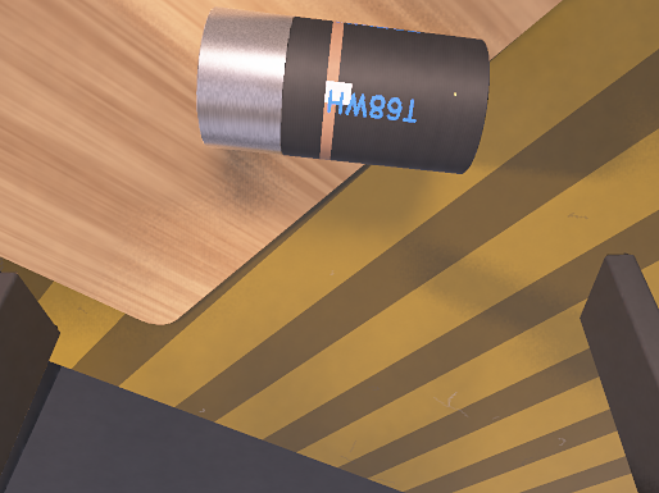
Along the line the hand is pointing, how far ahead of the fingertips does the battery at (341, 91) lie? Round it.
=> 1 in more.
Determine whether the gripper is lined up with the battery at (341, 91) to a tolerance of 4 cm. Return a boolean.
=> True
